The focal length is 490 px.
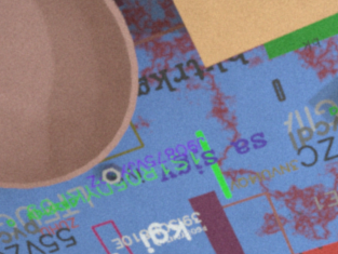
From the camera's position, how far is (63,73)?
255 millimetres

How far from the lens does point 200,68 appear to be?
0.826ft

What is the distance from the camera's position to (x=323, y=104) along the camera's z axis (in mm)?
255

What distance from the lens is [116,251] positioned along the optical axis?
0.31m

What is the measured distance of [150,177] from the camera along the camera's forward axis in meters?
0.29

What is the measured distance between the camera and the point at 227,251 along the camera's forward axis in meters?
0.31
